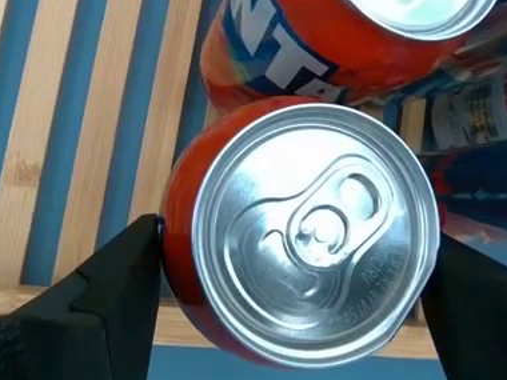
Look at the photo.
With a tolerance of 4.4 centimetres, is the gripper pointed at the orange can @ (348, 14)?
Options: Yes | No
-> No
Measured only along the gripper's pointing direction, how far away from the fingertips is the orange can @ (348, 14)?
-> 0.9 centimetres.
the move, not forward, that aims the claw at the silver-topped can @ (300, 215)?
-> Left by 0.3 centimetres; up by 1.8 centimetres.
